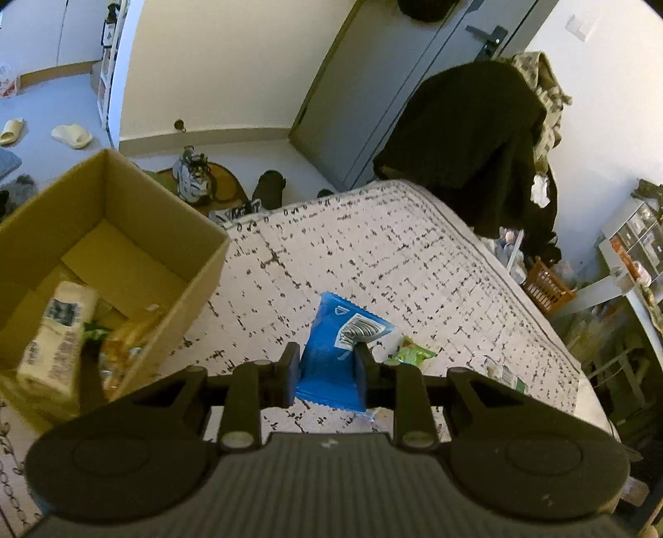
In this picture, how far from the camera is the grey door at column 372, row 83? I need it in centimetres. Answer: 112.0
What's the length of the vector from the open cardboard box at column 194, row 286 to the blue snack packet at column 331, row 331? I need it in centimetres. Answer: 10.6
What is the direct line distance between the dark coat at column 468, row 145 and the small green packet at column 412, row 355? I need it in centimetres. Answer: 44.7
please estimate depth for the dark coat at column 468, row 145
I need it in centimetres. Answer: 53.0
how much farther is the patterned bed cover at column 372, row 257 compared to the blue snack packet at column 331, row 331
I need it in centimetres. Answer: 28.8
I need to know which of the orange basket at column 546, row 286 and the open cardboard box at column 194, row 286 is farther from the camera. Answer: orange basket
